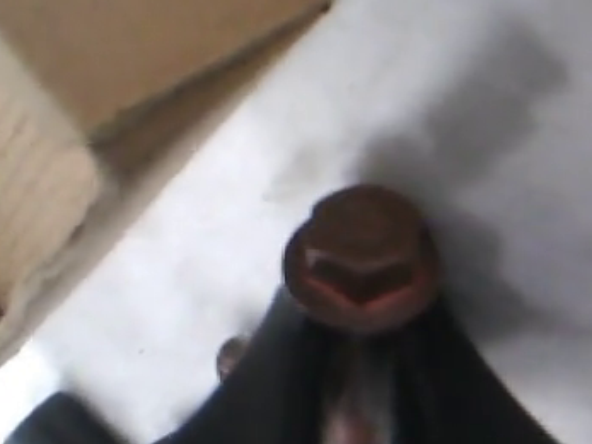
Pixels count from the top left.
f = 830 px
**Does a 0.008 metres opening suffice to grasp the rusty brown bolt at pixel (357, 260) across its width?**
No

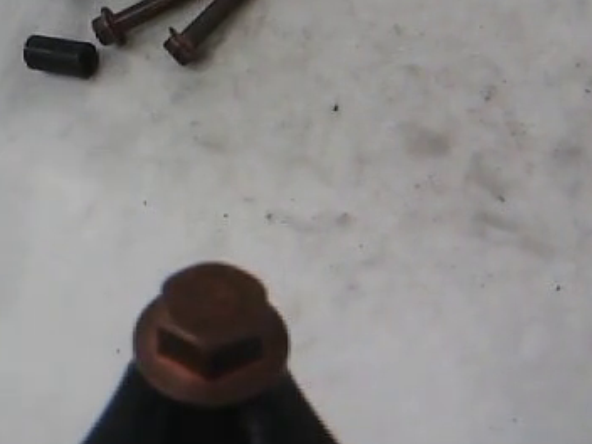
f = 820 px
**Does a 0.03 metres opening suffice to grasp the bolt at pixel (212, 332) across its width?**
Yes

